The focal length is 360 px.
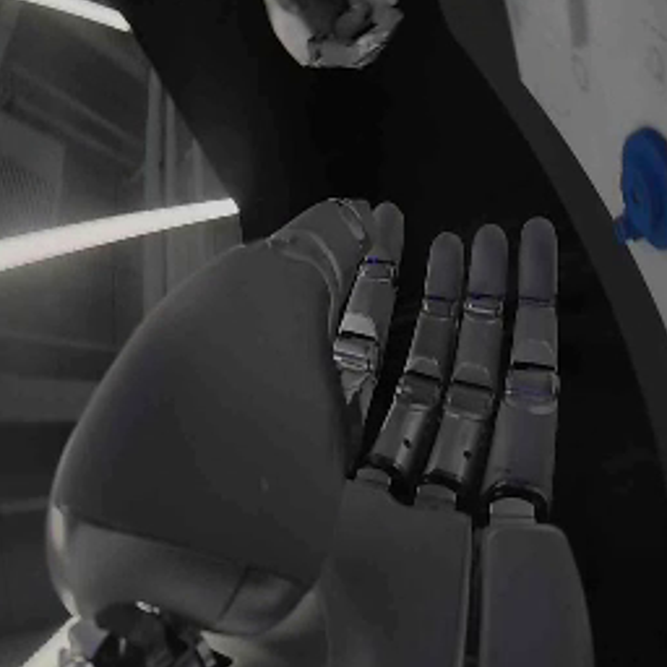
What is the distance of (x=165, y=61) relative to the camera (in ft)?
3.75

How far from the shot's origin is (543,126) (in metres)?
0.35

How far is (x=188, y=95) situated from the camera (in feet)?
3.97

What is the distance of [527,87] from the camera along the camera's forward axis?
0.35 metres

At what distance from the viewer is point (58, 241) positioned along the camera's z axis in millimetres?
1110

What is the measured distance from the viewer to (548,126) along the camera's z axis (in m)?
0.34
